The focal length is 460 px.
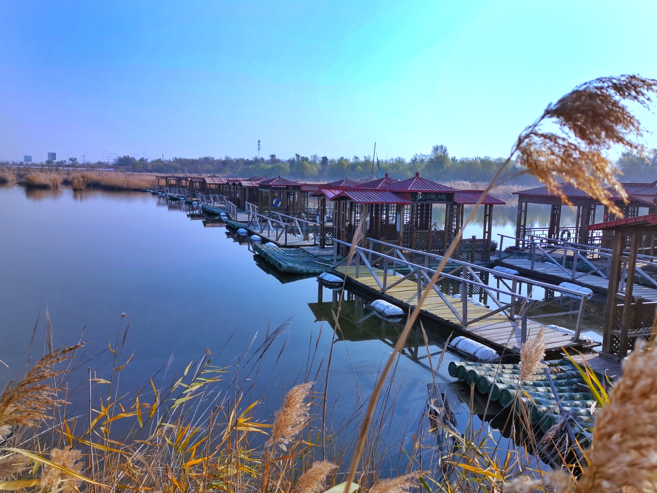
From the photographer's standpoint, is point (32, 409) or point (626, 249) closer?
point (32, 409)

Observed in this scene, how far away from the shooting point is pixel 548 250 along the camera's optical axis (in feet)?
52.1

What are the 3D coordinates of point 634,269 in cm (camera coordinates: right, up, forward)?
(408, -31, 620)

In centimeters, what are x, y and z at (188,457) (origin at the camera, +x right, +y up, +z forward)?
(-99, -149, 329)

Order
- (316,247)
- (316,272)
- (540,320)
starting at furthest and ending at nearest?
(316,247) → (316,272) → (540,320)

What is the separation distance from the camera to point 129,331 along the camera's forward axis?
867 cm

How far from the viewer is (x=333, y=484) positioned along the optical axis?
226 centimetres

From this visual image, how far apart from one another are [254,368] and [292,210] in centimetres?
2015

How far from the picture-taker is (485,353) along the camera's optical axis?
24.4 ft

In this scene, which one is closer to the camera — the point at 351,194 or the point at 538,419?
the point at 538,419

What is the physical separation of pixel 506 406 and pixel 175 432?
12.8 feet

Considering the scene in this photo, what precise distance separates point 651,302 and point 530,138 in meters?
7.05

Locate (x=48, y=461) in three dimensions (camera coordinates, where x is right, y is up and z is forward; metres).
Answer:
(-0.81, -0.63, 1.35)

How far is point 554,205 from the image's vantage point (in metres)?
17.4

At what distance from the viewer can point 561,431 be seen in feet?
15.6

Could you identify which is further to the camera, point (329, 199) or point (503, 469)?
point (329, 199)

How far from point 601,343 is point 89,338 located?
8.71 meters

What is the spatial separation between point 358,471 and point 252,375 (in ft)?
12.8

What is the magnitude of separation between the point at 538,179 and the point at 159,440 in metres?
2.43

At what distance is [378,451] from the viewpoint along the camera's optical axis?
13.8 ft

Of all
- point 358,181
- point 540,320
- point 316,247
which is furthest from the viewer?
point 358,181

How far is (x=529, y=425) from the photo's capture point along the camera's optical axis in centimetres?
225

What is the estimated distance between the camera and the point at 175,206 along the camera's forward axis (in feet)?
132
